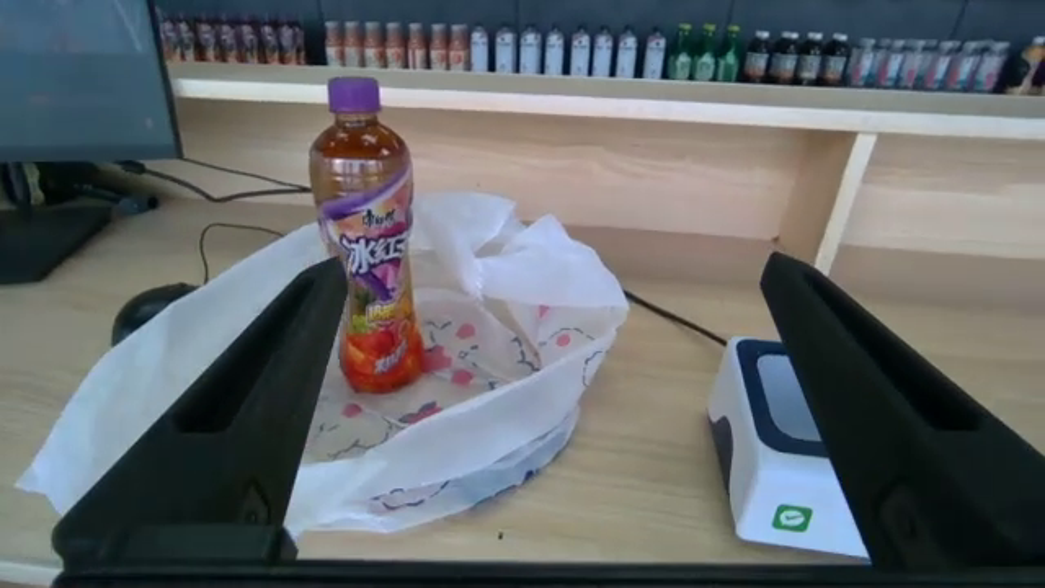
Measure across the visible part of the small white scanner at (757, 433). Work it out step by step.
True span ~ 12.2 cm
Opposite edges: (725, 350), (803, 548)
Span in pixels = sqrt((803 - 725)**2 + (548 - 350)**2) = 213 px
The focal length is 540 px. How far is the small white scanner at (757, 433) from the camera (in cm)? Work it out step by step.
Depth = focal length * true span / span in pixels = 540 * 12.2 / 213 = 30.9 cm
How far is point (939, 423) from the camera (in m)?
0.08
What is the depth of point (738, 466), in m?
0.31
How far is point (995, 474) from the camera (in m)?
0.07
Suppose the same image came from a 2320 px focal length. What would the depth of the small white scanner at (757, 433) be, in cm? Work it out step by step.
Depth = focal length * true span / span in pixels = 2320 * 12.2 / 213 = 132.9 cm
